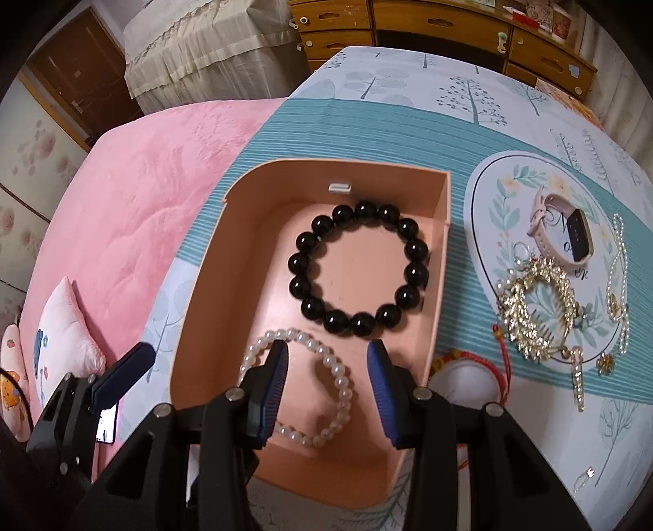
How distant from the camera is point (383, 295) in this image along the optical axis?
149mm

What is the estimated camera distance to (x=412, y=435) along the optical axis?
64 millimetres

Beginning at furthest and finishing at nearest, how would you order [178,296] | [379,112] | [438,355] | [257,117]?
[257,117], [379,112], [178,296], [438,355]

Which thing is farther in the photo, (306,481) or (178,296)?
(178,296)

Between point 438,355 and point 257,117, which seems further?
point 257,117

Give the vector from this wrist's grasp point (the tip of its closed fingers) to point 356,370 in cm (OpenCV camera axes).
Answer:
(1.5, 1.5, 0.9)

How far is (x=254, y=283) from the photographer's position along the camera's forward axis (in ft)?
0.558

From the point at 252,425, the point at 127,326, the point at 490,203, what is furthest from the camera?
the point at 127,326

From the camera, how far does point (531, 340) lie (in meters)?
0.119

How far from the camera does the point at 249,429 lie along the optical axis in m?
0.066

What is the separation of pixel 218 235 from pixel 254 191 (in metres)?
0.042

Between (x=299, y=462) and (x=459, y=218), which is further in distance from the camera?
(x=459, y=218)

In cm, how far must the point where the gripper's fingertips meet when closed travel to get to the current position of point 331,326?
1.7

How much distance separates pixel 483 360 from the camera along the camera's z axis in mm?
126

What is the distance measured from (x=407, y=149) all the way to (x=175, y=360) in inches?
9.16

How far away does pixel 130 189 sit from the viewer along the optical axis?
0.488 m

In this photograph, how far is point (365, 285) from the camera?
0.505 ft

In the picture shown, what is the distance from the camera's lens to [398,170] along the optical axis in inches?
5.13

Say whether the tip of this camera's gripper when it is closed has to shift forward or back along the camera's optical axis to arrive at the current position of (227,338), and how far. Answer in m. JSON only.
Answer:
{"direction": "forward", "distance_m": 0.029}

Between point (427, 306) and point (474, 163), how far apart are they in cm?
14.4

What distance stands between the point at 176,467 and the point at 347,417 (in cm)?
10.1

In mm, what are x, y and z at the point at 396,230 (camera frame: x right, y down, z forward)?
(46, -34, 161)

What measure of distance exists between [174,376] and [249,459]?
2.77 inches

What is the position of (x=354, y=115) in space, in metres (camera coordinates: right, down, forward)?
(0.028, -0.171, 0.215)

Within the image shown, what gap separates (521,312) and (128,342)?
53.7 cm

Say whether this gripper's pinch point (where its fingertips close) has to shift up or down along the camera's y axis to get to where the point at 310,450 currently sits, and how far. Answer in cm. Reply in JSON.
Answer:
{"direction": "down", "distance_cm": 6.6}

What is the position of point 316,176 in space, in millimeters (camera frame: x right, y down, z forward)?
(-7, -69, 154)
